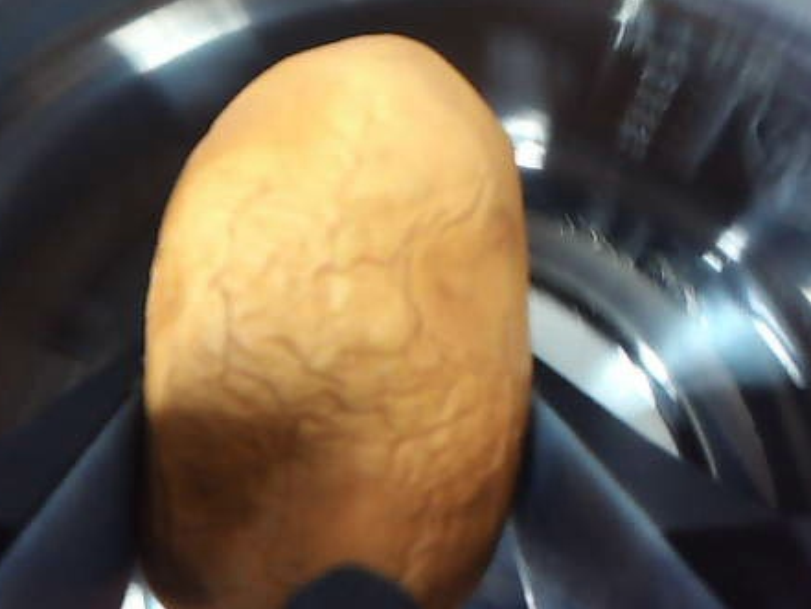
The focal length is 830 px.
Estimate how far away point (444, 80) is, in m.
0.107
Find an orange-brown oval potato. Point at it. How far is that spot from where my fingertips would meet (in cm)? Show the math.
Where the fingertips would meet: at (339, 356), depth ~ 13.4 cm
Orange-brown oval potato: at (339, 344), depth ~ 8.7 cm
Ahead = object depth - fingertip depth = 8.7 - 13.4 = -4.7 cm
Right of the fingertips ~ 0.0 cm
Down from the fingertips ~ -1.0 cm
Straight-line distance = sqrt(ahead**2 + right**2 + down**2) = sqrt((-4.7)**2 + 0.0**2 + (-1.0)**2) = 4.8 cm
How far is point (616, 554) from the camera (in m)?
0.090
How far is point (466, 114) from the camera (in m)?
0.103
